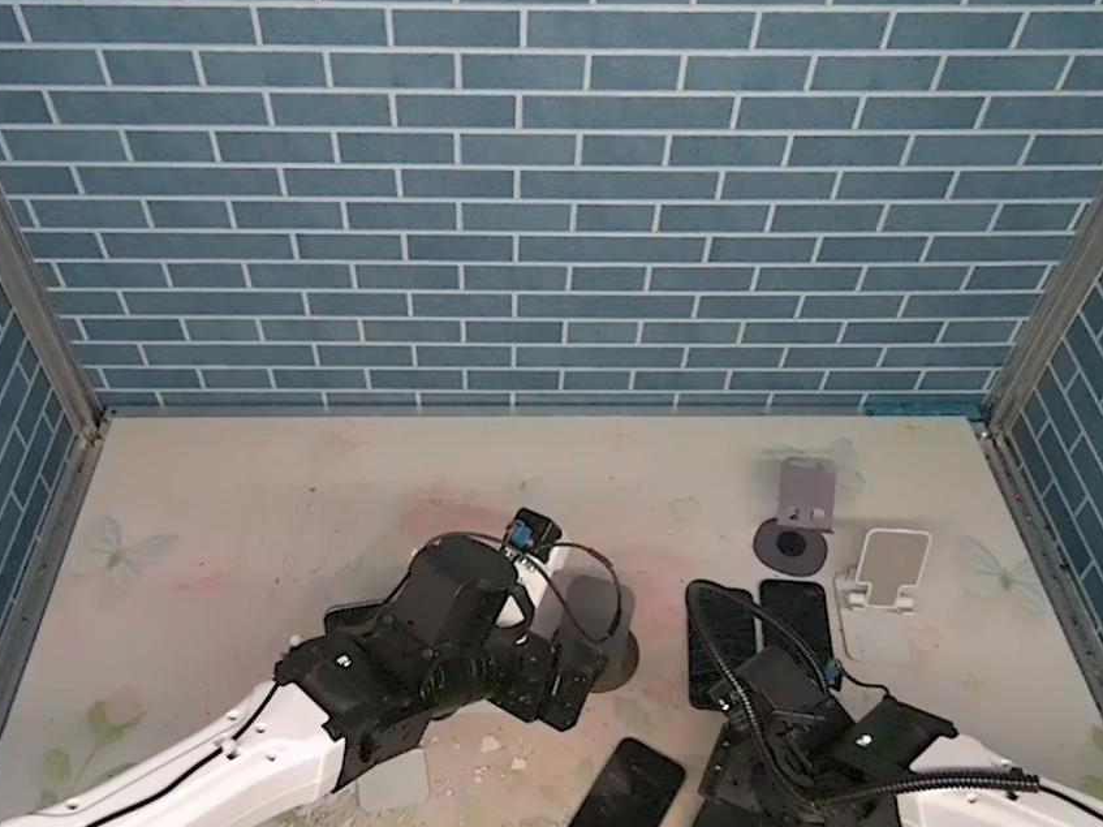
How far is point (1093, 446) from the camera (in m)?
1.103
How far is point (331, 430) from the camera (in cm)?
124.2
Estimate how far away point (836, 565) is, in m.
1.093
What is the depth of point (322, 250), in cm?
109.2
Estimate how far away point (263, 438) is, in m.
1.228
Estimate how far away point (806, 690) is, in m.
0.679
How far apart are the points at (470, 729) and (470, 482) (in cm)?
32.5
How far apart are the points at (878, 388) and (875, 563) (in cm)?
36.9
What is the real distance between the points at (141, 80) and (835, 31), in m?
0.671
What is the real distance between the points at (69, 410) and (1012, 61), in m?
1.146
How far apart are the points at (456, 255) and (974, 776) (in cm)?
76.9
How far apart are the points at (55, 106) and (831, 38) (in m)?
0.765
